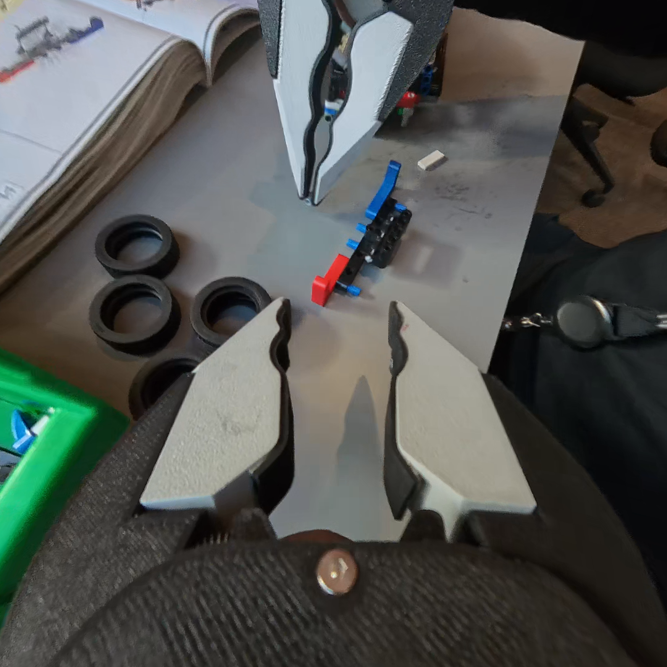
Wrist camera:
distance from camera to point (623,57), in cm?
83.0 cm
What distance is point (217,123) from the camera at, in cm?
26.9 cm
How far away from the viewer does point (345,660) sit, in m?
0.042 m
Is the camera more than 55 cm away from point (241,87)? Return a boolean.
false
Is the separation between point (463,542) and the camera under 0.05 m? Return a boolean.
false
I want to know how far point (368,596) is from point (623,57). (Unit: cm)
128.9 cm
